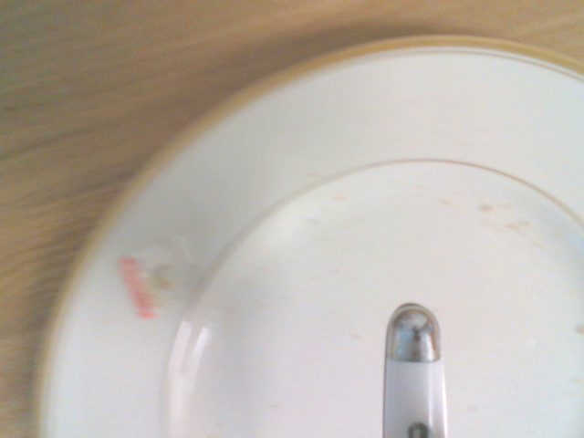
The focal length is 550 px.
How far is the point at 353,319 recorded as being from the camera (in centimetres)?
24.4

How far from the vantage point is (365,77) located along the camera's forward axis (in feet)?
0.733

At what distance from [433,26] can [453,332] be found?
0.434ft

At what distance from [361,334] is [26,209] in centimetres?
15.2

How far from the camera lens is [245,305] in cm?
24.5

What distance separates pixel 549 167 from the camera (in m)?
0.232

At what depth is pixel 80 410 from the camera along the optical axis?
0.741 feet

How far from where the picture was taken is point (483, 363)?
24.2 cm

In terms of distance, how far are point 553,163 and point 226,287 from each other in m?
0.148

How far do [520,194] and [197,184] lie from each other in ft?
0.451

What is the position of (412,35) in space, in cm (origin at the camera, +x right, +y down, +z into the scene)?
(5.0, -7.5, 23.4)

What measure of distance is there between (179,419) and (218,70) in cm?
15.0

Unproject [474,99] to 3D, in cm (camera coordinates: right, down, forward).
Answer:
(7.3, -4.6, 22.5)

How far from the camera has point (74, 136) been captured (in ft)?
0.766

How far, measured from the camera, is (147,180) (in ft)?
0.747

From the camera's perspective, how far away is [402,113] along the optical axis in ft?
0.746

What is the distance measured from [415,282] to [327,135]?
7.6cm

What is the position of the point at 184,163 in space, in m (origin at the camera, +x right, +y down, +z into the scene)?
(-0.044, -0.020, 0.226)
